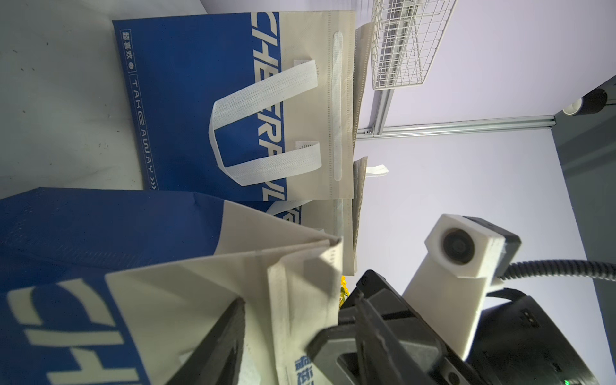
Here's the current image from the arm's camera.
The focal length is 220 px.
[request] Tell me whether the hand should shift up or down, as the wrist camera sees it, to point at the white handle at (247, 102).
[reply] up
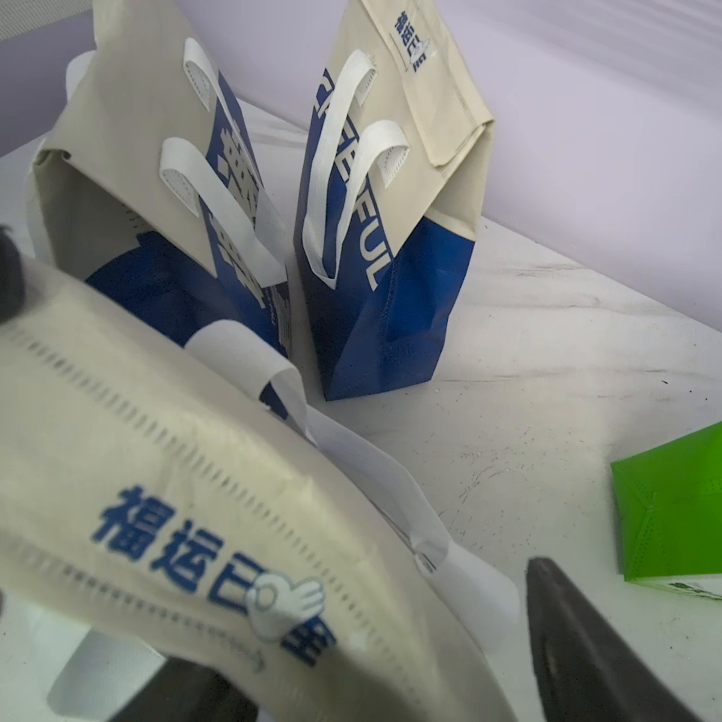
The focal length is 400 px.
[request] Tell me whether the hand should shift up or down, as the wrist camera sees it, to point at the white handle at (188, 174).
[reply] up
